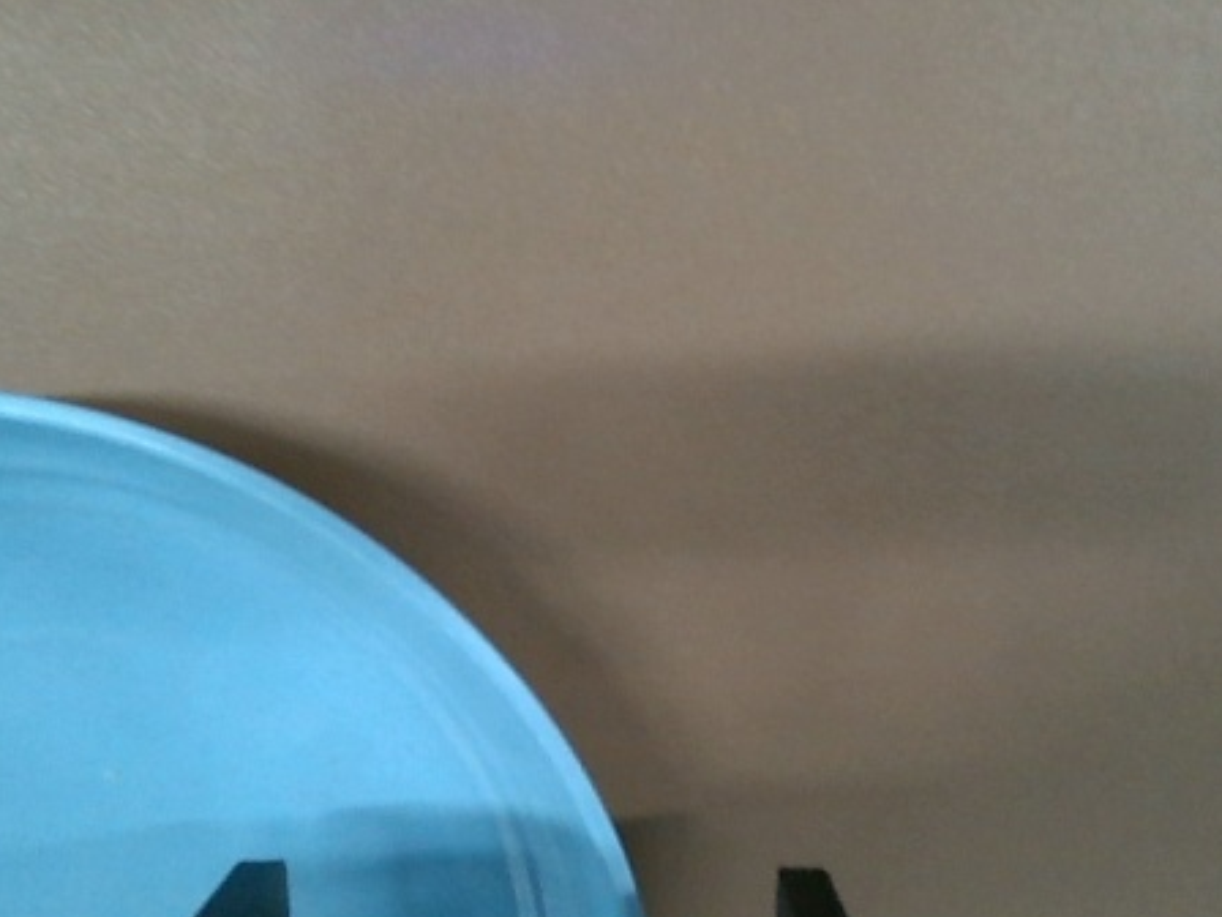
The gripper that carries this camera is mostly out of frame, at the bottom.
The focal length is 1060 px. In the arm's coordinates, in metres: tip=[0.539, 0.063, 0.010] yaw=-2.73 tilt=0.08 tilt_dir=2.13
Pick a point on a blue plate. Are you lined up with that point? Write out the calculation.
Blue plate: at (88, 738)
Spot straight below the gripper: (541, 896)
Gap right in the picture: about -0.072 m
Gap up in the picture: about 0.026 m
Picture right, in the arm's axes = (cos(yaw), sin(yaw)) = (cos(-2.73), sin(-2.73)) = (-0.916, -0.400)
Picture up, in the arm's axes = (-sin(yaw), cos(yaw)) = (0.400, -0.916)
Move = gap right * picture right + gap up * picture up = -0.072 * (-0.916, -0.400) + 0.026 * (0.400, -0.916) = (0.076, 0.005) m
Goal = tip + move = (0.539, 0.063) + (0.076, 0.005) = (0.615, 0.068) m
Length of the move = sqrt(0.076^2 + 0.005^2) = 0.076 m
Lined up (within 0.02 m)? 0.076 >= 0.02, so no
